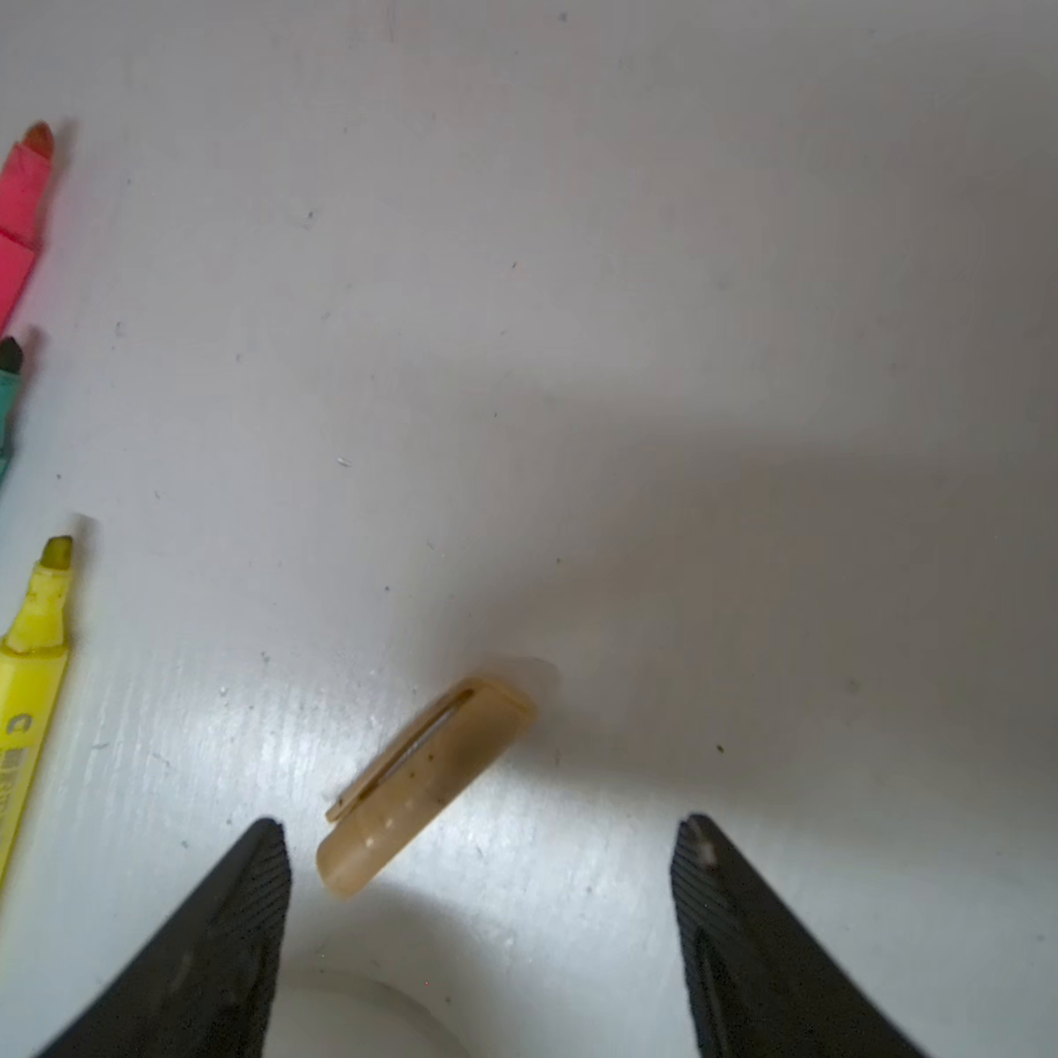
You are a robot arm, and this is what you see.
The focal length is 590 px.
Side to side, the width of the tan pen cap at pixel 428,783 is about 0.018 m.
